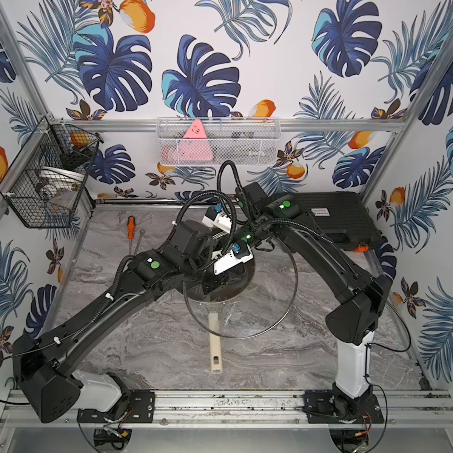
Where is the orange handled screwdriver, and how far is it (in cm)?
(131, 226), 115.0 cm
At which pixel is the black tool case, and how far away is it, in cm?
(346, 214), 112.1 cm
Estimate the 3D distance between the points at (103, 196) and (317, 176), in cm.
94.4
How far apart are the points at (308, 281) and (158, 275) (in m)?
0.687
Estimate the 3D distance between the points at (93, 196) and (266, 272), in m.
0.852
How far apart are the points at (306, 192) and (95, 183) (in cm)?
90.4
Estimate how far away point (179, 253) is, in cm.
53.7
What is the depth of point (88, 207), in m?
1.233
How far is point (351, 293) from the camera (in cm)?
49.3
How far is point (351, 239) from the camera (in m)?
1.047
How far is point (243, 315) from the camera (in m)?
0.928
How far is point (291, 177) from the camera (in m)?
1.149
